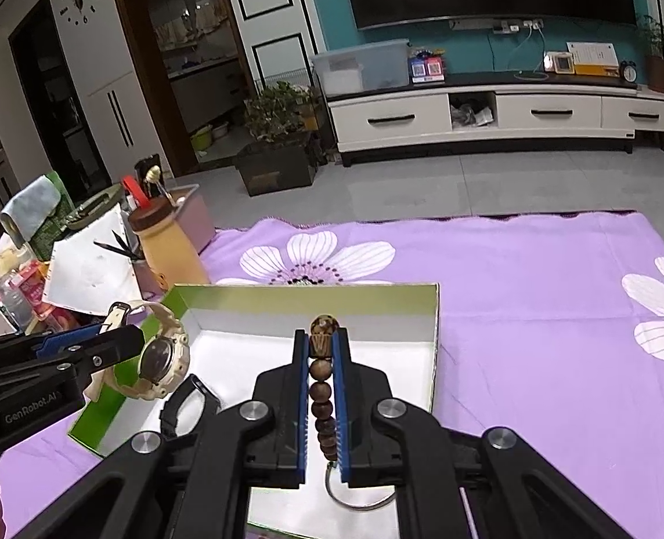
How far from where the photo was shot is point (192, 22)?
316.0cm

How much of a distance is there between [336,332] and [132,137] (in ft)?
9.83

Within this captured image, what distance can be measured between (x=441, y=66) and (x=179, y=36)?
131.86 inches

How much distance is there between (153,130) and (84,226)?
2.27 m

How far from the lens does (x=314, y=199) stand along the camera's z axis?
65.61 inches

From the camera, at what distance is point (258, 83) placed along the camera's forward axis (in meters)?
1.95

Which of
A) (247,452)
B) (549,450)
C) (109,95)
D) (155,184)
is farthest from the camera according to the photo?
(109,95)

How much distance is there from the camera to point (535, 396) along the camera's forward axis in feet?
0.81

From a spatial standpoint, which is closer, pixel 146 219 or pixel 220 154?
pixel 146 219

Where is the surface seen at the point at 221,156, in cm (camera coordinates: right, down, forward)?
(-91.7, -93.5, 275.8)

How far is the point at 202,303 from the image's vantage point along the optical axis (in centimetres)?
36.9

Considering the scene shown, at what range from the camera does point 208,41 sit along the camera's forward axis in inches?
130.43

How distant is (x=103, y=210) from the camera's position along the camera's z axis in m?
0.53

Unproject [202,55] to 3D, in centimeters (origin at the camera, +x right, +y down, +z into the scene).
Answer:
(-149.9, -247.9, 341.3)

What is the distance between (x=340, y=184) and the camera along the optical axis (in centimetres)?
174.2

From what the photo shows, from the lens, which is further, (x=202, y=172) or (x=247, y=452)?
(x=202, y=172)

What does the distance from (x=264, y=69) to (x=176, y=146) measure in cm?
106.7
